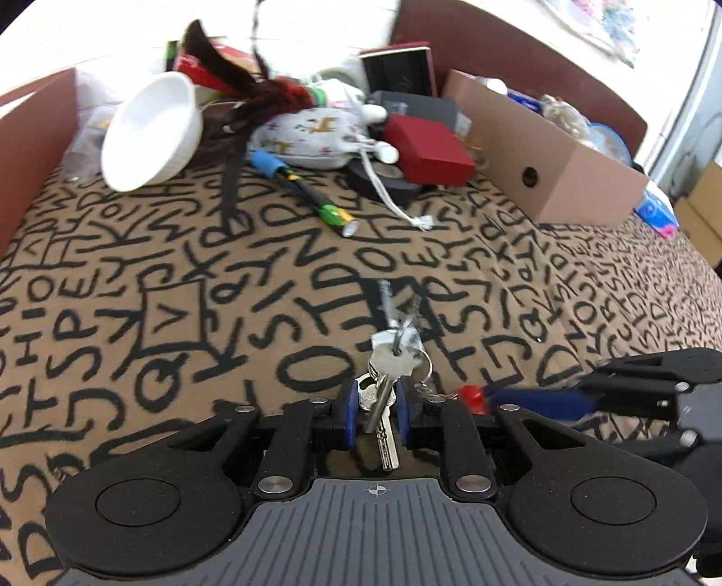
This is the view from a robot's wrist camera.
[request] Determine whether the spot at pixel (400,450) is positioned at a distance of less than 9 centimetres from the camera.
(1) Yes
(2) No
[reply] 2
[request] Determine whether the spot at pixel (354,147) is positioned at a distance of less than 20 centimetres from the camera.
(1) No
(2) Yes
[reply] 1
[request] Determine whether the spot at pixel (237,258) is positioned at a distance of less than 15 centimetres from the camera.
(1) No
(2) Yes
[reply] 1
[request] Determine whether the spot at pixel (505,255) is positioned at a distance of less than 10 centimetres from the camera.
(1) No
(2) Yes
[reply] 1
